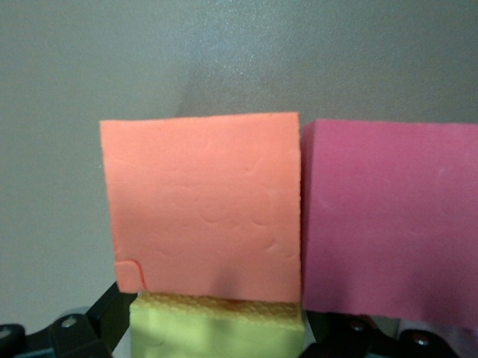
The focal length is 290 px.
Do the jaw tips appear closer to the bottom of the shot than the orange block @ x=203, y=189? Yes.
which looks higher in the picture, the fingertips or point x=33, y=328 The fingertips.
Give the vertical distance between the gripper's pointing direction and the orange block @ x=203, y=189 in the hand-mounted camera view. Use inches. 2.6 inches up.
